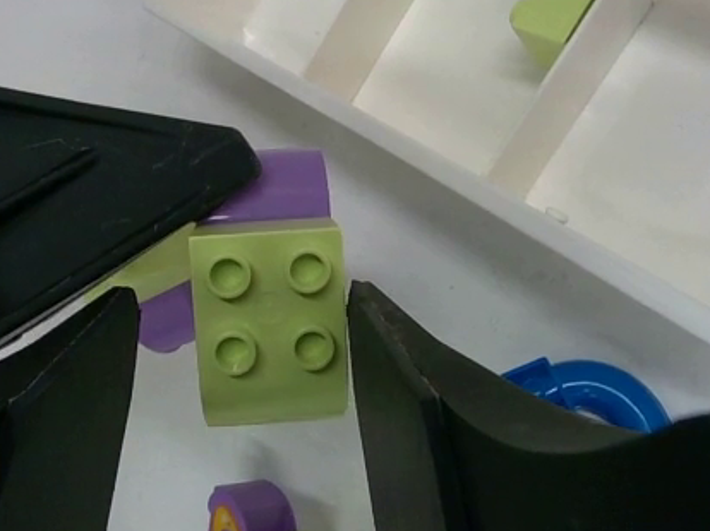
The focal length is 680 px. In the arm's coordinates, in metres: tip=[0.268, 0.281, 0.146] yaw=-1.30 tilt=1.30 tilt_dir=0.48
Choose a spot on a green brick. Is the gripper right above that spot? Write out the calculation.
Green brick: pixel (268, 280)
Going straight down, the gripper lands at: (242, 299)
Gap right in the picture ≈ 0.010 m
Gap up in the picture ≈ 0.002 m
Picture right, in the arm's axes = (cos(yaw), sin(yaw)) = (cos(-1.30), sin(-1.30)) = (0.267, -0.964)
Picture up, in the arm's axes = (-sin(yaw), cos(yaw)) = (0.964, 0.267)
Move = gap right · picture right + gap up · picture up = 0.010 · (0.267, -0.964) + 0.002 · (0.964, 0.267) = (0.005, -0.009) m
Goal = tip + move = (0.268, 0.281) + (0.005, -0.009) = (0.273, 0.272) m
Distance to move = √(0.005² + (-0.009)²) = 0.010 m
Lined up (within 0.02 m)? 0.010 < 0.02, so yes
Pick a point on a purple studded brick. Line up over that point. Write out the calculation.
Purple studded brick: pixel (259, 507)
Going straight down, the gripper lands at: (242, 299)
Gap right in the picture ≈ -0.078 m (measured in the arm's xy plane; from this camera angle, the point appears right of the landing spot)
Gap up in the picture ≈ -0.049 m
Picture right, in the arm's axes = (cos(yaw), sin(yaw)) = (cos(-1.30), sin(-1.30)) = (0.267, -0.964)
Picture up, in the arm's axes = (-sin(yaw), cos(yaw)) = (0.964, 0.267)
Move = gap right · picture right + gap up · picture up = -0.078 · (0.267, -0.964) + (-0.049) · (0.964, 0.267) = (-0.068, 0.062) m
Goal = tip + move = (0.268, 0.281) + (-0.068, 0.062) = (0.200, 0.343) m
Distance to move = √((-0.068)² + 0.062²) = 0.092 m
Lined up already (within 0.02 m)? 0.092 ≥ 0.02, so no
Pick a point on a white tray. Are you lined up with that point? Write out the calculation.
White tray: pixel (698, 137)
Going straight down, the gripper lands at: (242, 299)
Gap right in the picture ≈ 0.087 m
Gap up in the picture ≈ 0.060 m
Picture right, in the arm's axes = (cos(yaw), sin(yaw)) = (cos(-1.30), sin(-1.30)) = (0.267, -0.964)
Picture up, in the arm's axes = (-sin(yaw), cos(yaw)) = (0.964, 0.267)
Move = gap right · picture right + gap up · picture up = 0.087 · (0.267, -0.964) + 0.060 · (0.964, 0.267) = (0.081, -0.068) m
Goal = tip + move = (0.268, 0.281) + (0.081, -0.068) = (0.349, 0.213) m
Distance to move = √(0.081² + (-0.068)²) = 0.106 m
Lined up (within 0.02 m)? 0.106 ≥ 0.02, so no
